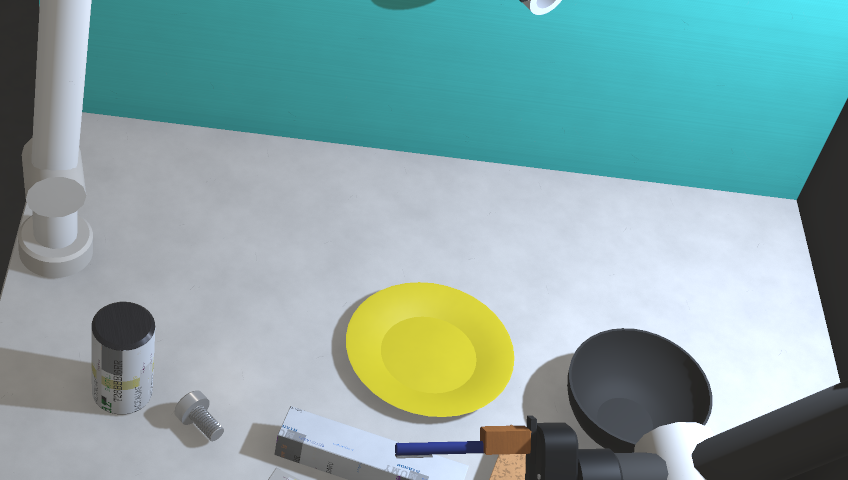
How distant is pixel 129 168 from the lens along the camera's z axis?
184.6 centimetres

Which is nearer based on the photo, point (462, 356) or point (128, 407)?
point (128, 407)

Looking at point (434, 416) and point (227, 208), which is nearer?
point (434, 416)

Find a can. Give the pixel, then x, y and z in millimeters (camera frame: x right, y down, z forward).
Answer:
(122,357), at (-315, 123, 1512)

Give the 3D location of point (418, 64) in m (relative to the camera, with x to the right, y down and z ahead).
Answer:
(-0.007, -0.223, 1.839)

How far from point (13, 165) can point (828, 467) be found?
7.307 ft

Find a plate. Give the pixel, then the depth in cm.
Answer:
(430, 349), 171.9 cm

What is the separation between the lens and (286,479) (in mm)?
1487

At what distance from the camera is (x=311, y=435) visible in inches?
61.58

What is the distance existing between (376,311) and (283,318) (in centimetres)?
11.1

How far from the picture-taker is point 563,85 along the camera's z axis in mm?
1863

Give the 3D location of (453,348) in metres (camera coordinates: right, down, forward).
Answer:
(0.035, 0.129, 1.726)

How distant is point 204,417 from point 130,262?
26.2 cm

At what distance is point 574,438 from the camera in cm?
129.7

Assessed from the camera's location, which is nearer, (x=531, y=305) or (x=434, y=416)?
(x=434, y=416)

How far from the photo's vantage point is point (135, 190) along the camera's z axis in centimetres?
182.1

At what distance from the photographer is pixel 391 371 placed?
168.7 centimetres

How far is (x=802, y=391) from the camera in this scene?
177.5 centimetres

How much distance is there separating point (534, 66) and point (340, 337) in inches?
17.00
